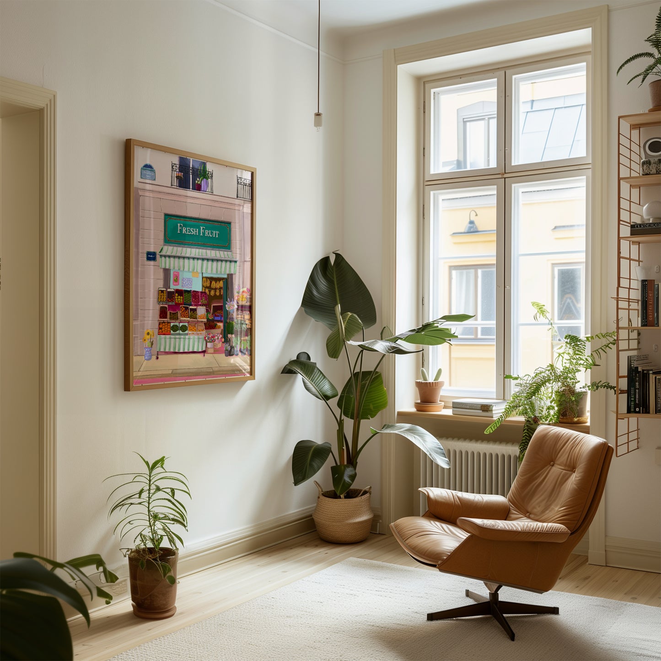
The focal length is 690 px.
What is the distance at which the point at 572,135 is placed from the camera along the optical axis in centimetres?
429

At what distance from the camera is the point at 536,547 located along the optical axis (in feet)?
8.97

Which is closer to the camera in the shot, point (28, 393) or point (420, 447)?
point (28, 393)

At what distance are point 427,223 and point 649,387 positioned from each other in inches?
73.3

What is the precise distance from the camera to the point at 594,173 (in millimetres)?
3846

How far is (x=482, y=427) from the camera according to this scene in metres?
4.40

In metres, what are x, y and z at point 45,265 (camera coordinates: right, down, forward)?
(-1.19, -0.27, 2.89)

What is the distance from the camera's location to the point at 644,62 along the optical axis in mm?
3730

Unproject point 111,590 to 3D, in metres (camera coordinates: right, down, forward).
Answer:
(-1.00, 1.19, 3.17)

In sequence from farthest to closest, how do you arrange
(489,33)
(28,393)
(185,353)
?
(489,33), (185,353), (28,393)

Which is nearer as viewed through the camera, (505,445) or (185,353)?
(185,353)

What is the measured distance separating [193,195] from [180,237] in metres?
0.24

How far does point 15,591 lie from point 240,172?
121 inches

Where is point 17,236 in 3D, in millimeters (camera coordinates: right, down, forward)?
(-1335, -400, 2957)

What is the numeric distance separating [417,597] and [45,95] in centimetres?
278

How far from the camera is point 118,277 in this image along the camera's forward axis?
3215mm

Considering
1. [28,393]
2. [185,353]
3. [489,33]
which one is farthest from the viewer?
[489,33]

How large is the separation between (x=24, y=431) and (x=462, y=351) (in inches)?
111

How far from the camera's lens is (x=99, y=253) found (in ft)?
10.2

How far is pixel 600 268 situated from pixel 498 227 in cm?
85

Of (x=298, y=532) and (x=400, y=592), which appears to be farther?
(x=298, y=532)

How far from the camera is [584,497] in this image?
2.83 m

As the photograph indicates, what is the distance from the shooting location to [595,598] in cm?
329
